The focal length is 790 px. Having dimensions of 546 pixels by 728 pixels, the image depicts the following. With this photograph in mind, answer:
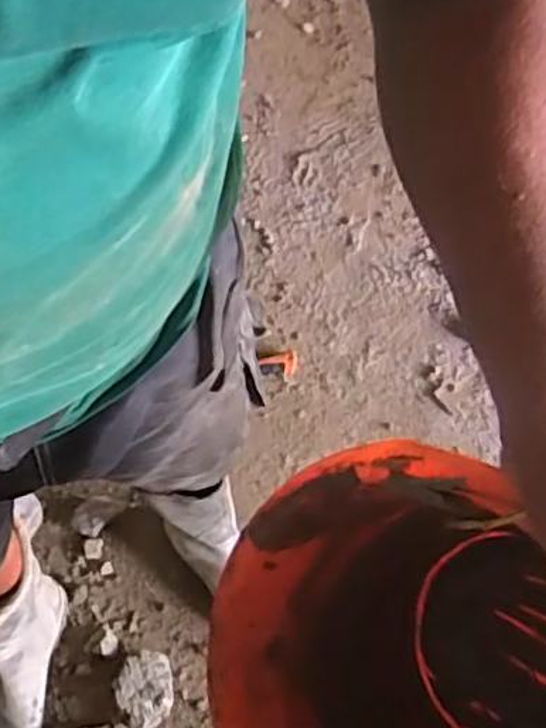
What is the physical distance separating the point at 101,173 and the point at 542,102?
0.206 meters

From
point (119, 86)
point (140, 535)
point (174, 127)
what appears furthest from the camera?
point (140, 535)

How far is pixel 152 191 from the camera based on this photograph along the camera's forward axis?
292 mm

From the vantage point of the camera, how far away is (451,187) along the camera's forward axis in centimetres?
39.0

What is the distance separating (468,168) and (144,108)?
0.562 feet

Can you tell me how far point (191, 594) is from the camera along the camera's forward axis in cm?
118.7

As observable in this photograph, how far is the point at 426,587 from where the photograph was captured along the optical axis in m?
0.650

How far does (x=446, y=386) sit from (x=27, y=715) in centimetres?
87.8

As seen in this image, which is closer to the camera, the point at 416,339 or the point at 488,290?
the point at 488,290

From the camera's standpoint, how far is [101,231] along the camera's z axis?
28.1 cm

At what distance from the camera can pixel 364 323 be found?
1.513 metres

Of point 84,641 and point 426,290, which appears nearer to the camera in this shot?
point 84,641

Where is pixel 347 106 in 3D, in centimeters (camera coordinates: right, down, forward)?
(17.2, -59.9, 186.8)

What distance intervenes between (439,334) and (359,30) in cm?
90.1

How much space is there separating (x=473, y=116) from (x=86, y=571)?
1001 mm

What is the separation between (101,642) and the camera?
3.695 ft

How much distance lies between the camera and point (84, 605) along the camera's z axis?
115.7cm

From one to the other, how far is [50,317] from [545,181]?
231mm

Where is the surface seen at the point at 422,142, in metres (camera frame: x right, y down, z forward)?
(0.074, -0.110, 0.400)

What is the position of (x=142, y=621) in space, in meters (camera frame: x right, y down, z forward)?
(-0.194, 0.381, 1.155)

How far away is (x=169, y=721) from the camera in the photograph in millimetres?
1080

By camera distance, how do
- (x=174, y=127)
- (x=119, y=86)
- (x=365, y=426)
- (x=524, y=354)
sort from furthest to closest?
1. (x=365, y=426)
2. (x=524, y=354)
3. (x=174, y=127)
4. (x=119, y=86)

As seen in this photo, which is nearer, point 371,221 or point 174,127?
point 174,127
